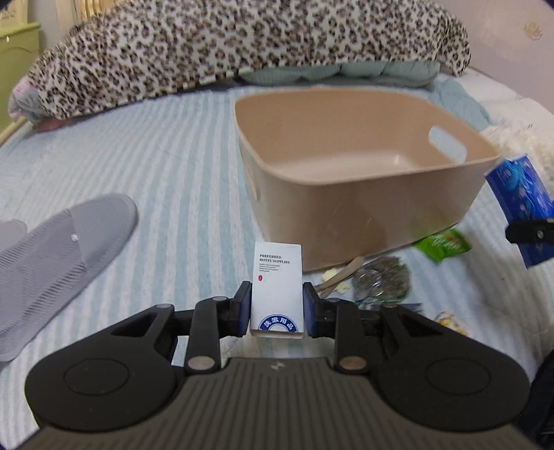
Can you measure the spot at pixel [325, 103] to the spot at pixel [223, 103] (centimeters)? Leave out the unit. 30.1
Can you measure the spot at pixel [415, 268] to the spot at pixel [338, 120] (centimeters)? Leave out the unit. 23.0
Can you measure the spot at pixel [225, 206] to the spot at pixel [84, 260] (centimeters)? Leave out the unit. 18.4
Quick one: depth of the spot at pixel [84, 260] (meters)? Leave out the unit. 0.230
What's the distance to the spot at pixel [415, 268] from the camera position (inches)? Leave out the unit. 9.9
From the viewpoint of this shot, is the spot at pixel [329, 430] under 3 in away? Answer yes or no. yes
